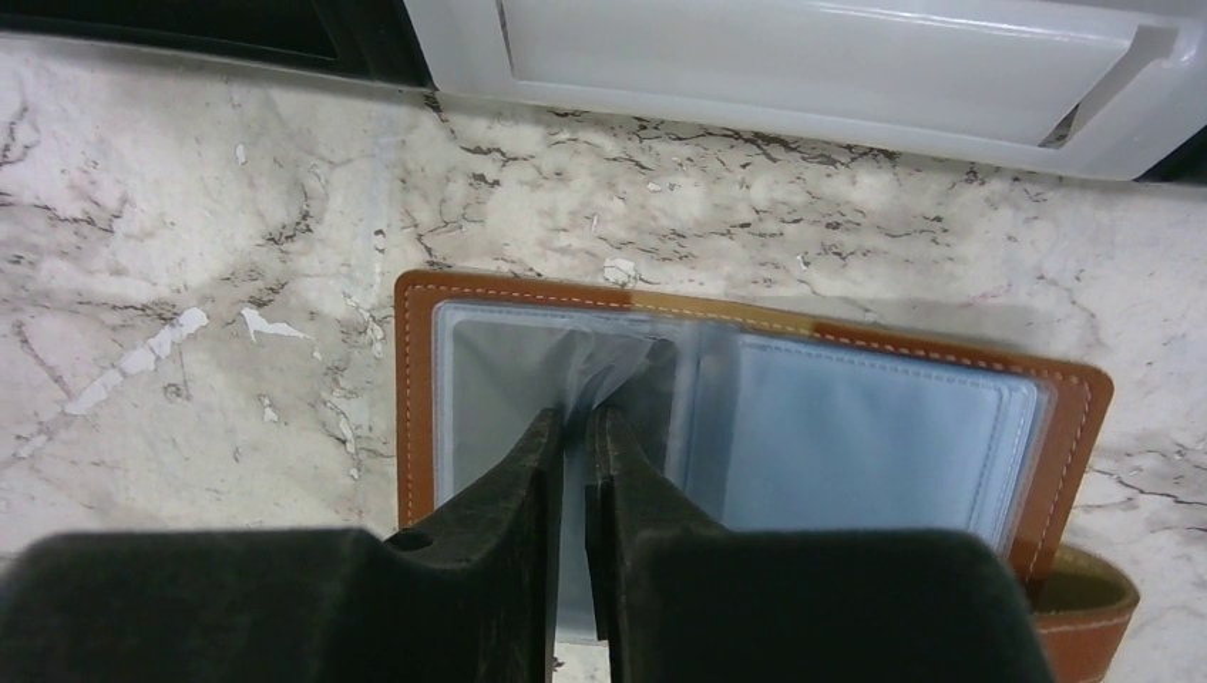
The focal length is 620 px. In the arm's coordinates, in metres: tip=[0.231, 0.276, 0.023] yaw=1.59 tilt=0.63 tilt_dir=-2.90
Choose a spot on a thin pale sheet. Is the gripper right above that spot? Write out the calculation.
Thin pale sheet: at (605, 373)
Going straight down, the gripper lands at: (588, 405)
Gap right in the image ≈ 0.005 m
Gap up in the image ≈ 0.011 m
Image right, in the arm's axes = (cos(yaw), sin(yaw)) = (cos(1.59), sin(1.59)) = (-0.019, 1.000)
Image up, in the arm's axes = (-sin(yaw), cos(yaw)) = (-1.000, -0.019)
Move = gap right × image right + gap up × image up = 0.005 × (-0.019, 1.000) + 0.011 × (-1.000, -0.019) = (-0.011, 0.005) m
Target = tip + move = (0.231, 0.276) + (-0.011, 0.005) = (0.220, 0.281) m
Length of the move = √((-0.011)² + 0.005²) = 0.012 m
Lined up (within 0.02 m)? 0.012 < 0.02, so yes
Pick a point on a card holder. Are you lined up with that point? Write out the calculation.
Card holder: at (854, 427)
Going straight down, the gripper lands at: (588, 405)
Gap right in the image ≈ 0.065 m
Gap up in the image ≈ -0.001 m
Image right, in the arm's axes = (cos(yaw), sin(yaw)) = (cos(1.59), sin(1.59)) = (-0.019, 1.000)
Image up, in the arm's axes = (-sin(yaw), cos(yaw)) = (-1.000, -0.019)
Move = gap right × image right + gap up × image up = 0.065 × (-0.019, 1.000) + (-0.001) × (-1.000, -0.019) = (0.000, 0.065) m
Target = tip + move = (0.231, 0.276) + (0.000, 0.065) = (0.231, 0.341) m
Length of the move = √(0.000² + 0.065²) = 0.065 m
Lined up (within 0.02 m)? 0.065 ≥ 0.02, so no
